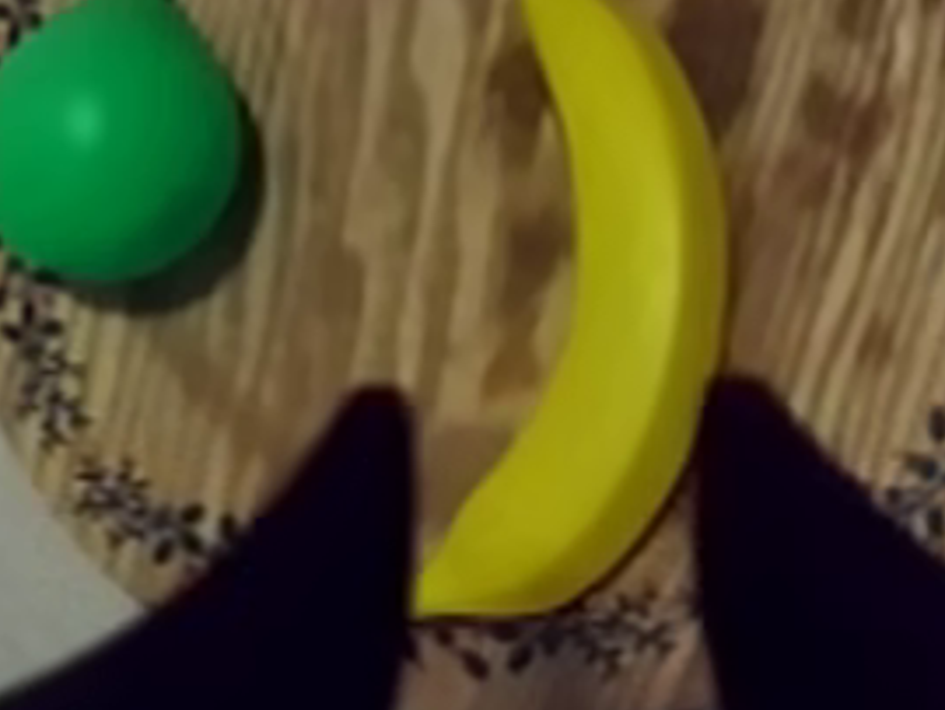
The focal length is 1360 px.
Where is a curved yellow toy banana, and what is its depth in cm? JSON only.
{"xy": [565, 501], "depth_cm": 28.4}
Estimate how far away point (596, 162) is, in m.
0.302
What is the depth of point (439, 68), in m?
0.359
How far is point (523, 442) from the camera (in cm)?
29.1
